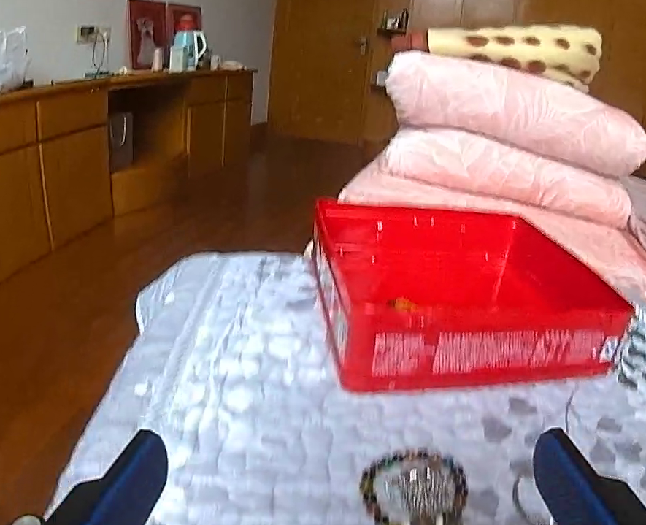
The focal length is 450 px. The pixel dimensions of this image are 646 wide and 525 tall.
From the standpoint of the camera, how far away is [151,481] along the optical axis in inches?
3.53

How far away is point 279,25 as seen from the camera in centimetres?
379.4

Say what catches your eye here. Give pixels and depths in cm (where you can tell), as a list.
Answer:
- wooden sideboard (71, 161): 145.9 cm
- grey leaf-patterned quilt (239, 387): 29.2 cm
- dark multicoloured bead bracelet (413, 486)
- red plastic box (464, 300)

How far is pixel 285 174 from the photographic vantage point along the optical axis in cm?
273.4

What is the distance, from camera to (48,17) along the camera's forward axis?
1.551 metres

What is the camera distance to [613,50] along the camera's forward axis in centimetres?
258.8

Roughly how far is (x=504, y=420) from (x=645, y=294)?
0.709 metres

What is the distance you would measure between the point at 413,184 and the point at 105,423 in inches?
34.94

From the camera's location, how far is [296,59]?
12.703 ft

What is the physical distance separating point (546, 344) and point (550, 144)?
2.530 ft

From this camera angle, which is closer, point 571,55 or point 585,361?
point 585,361

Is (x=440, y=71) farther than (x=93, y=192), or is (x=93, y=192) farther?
(x=93, y=192)

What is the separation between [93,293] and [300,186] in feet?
4.783

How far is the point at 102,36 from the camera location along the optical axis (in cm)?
192.3

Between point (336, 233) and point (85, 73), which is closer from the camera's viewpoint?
point (336, 233)

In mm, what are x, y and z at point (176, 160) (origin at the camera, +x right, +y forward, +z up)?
(-720, 2096, 512)

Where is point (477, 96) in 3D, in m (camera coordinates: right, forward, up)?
(0.334, 0.908, 0.376)

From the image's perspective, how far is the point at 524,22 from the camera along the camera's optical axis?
2.753 m
